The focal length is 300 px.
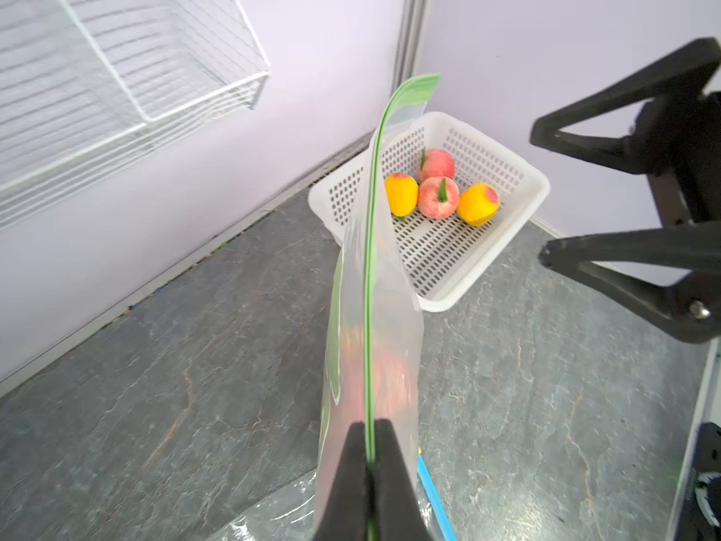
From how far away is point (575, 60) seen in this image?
0.479 meters

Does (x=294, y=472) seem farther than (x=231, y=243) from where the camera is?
No

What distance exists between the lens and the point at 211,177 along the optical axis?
49.0 centimetres

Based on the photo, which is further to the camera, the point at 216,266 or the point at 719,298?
the point at 216,266

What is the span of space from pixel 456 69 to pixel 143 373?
2.408 feet

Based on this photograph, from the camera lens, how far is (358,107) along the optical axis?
65.1cm

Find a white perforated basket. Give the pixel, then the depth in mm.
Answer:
(440,118), 586 mm

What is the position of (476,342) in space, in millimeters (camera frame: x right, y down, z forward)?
(182, 104, 474)

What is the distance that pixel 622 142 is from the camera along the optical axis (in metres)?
0.170

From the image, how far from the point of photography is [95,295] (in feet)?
1.502

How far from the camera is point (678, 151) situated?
6.00 inches

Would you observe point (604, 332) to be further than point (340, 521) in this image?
Yes

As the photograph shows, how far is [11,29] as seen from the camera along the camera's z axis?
258 millimetres

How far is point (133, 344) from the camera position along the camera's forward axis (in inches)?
17.19

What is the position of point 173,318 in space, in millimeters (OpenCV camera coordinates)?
(-282, 67, 460)

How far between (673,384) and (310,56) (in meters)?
0.748

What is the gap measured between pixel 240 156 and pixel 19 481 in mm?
474

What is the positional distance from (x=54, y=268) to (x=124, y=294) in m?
0.101
